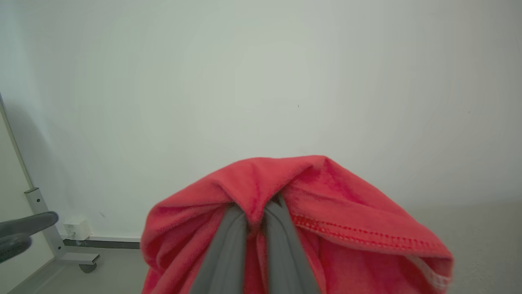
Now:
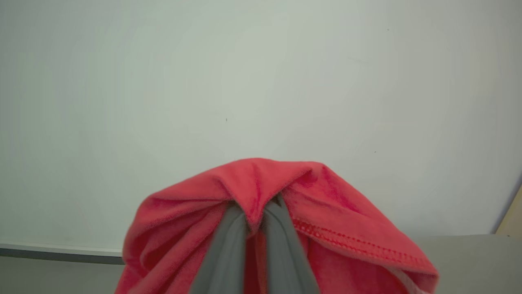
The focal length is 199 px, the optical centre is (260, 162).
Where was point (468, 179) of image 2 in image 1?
out of view
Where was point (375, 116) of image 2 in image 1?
[455, 62]
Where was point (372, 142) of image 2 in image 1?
[457, 92]
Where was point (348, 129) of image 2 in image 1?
[424, 84]
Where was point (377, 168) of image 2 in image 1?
[467, 121]
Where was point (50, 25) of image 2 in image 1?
[139, 53]
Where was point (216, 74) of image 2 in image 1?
[277, 59]
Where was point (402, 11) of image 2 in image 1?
out of view
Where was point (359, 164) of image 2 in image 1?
[444, 120]
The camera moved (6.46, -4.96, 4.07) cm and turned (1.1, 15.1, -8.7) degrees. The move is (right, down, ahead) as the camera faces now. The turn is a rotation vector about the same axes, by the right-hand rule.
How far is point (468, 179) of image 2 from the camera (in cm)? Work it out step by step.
Match in image 1: out of view, so can't triangulate
Depth by eye: about 75.7 cm
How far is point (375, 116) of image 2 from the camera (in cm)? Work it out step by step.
Match in image 1: (455, 62)
Lens distortion: too large to triangulate
Depth by eye: about 64.6 cm
